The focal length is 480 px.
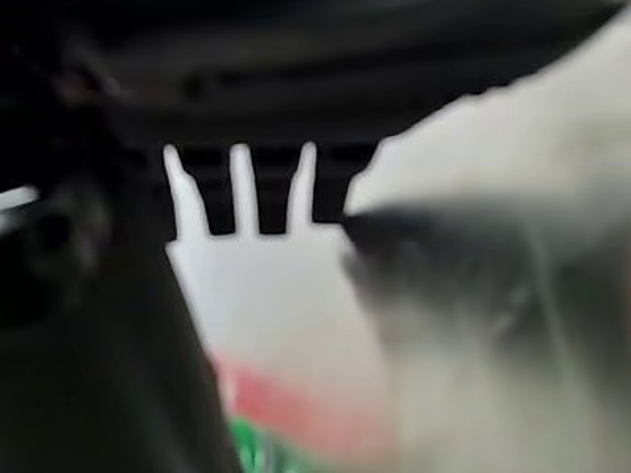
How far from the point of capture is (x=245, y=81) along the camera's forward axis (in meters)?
0.06

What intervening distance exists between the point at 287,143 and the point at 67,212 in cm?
3.8

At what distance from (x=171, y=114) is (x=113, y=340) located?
4.0 centimetres

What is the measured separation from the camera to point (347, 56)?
58 mm

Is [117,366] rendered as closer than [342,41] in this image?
No

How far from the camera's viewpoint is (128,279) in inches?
3.19

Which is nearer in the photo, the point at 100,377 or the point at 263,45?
the point at 263,45

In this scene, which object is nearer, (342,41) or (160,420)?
(342,41)

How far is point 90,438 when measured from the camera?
80 mm

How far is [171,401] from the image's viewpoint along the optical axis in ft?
0.30

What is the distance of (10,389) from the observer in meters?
0.07

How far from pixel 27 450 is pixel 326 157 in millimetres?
81

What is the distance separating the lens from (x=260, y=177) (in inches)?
4.70

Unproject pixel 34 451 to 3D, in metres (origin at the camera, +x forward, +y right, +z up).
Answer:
(0.076, -0.047, -0.036)

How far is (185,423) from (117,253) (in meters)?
0.04

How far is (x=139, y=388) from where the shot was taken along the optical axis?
85 mm

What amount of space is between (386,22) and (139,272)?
58 millimetres

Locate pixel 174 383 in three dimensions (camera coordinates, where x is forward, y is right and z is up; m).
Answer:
(0.091, -0.028, -0.029)

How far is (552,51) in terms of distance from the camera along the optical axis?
0.07m

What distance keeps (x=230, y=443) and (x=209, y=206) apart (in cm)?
5.9

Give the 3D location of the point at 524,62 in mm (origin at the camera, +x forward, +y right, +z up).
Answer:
(67, 28, 23)
